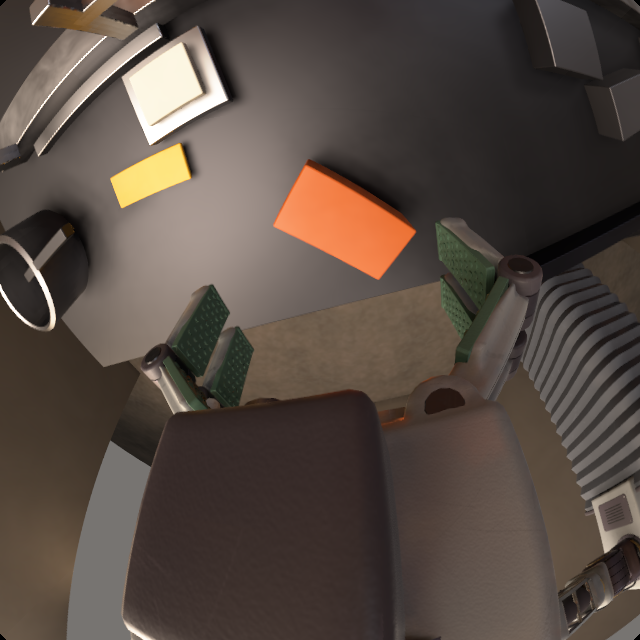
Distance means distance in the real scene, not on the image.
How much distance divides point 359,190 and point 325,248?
0.060m

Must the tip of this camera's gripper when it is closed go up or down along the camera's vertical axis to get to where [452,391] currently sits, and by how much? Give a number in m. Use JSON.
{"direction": "down", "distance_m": 0.028}

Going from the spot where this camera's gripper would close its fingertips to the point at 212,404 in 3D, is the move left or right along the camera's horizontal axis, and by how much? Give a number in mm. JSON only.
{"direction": "left", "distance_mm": 22}

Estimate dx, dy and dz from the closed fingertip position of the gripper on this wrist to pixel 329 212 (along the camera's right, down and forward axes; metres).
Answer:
(0.002, -0.074, 0.073)

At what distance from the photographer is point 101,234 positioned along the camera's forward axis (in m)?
0.255

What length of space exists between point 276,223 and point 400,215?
115 mm

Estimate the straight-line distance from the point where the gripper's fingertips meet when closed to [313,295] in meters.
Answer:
0.187

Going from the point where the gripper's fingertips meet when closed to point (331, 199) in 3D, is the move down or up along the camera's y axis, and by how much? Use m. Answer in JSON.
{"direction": "up", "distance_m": 0.083}

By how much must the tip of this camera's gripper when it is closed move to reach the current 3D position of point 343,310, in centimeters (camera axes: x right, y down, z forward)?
(11.2, -3.4, 121.2)

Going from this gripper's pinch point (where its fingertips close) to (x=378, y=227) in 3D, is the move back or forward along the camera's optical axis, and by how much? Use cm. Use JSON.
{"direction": "forward", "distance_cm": 8.0}

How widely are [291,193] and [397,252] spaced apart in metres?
0.106

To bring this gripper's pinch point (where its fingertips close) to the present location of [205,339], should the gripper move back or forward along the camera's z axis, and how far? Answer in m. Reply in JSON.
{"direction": "back", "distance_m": 0.020}

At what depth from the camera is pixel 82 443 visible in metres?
1.054

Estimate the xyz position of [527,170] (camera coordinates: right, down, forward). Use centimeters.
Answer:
(23.2, -16.7, 20.6)

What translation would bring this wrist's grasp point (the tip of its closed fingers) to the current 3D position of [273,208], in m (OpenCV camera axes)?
(-0.053, -0.098, 0.117)

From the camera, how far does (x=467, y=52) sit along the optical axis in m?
0.136

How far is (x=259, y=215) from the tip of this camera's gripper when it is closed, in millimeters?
168

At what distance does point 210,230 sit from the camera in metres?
0.265

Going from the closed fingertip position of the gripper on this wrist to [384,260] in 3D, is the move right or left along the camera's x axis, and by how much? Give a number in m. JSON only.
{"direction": "right", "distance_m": 0.052}

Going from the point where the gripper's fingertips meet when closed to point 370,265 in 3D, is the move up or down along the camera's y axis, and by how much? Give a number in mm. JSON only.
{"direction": "up", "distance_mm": 36}
